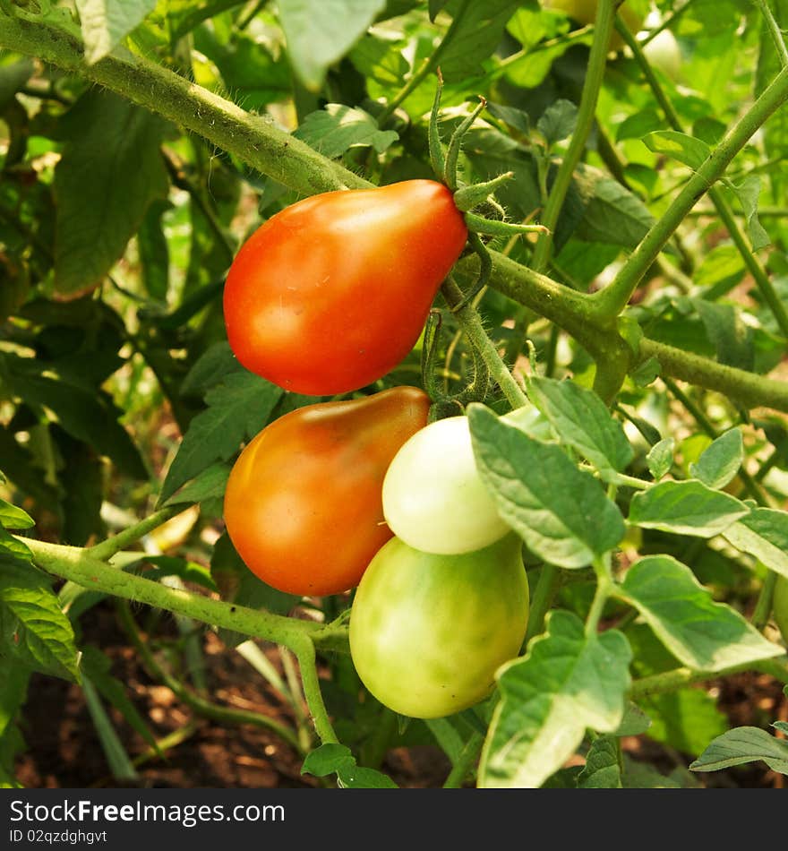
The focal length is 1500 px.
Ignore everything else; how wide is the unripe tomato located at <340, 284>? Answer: ~4.4 cm
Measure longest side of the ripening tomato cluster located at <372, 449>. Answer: ~12.0 cm
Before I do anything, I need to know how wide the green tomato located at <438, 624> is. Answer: ~4.3 cm
